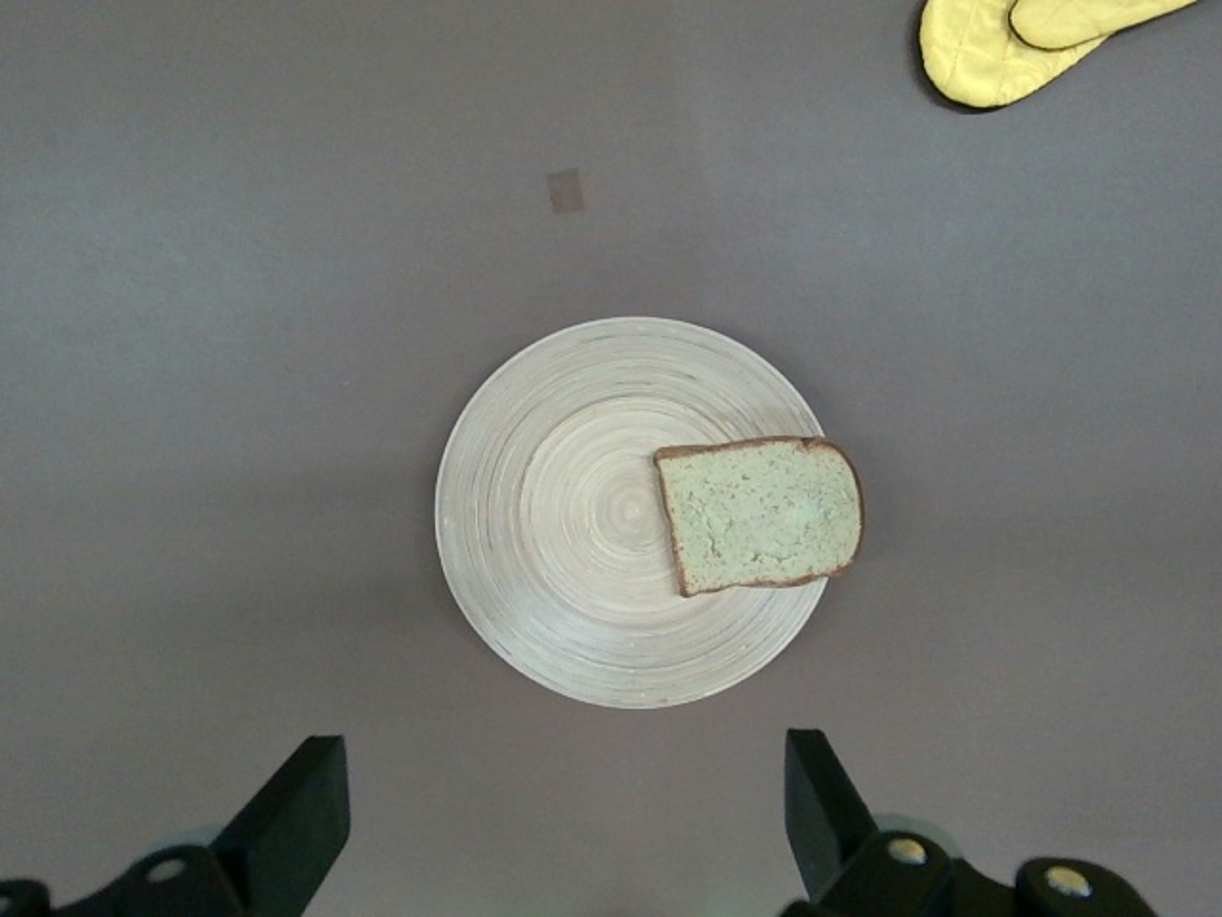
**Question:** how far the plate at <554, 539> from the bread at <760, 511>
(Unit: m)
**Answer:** 0.162 m

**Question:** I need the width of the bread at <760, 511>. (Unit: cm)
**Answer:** 13.9 cm

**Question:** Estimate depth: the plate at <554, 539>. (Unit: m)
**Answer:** 0.583 m

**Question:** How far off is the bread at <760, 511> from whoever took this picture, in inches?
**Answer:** 21.3 in

